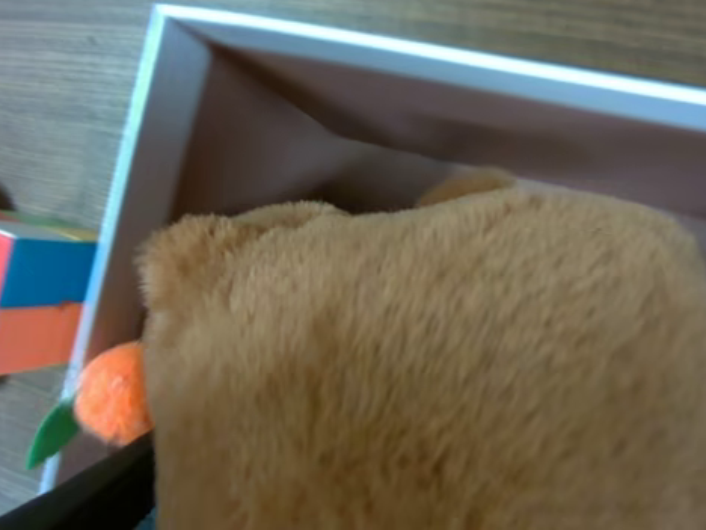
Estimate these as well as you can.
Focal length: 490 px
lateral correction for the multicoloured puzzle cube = Left
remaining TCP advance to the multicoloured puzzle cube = 7.6 cm
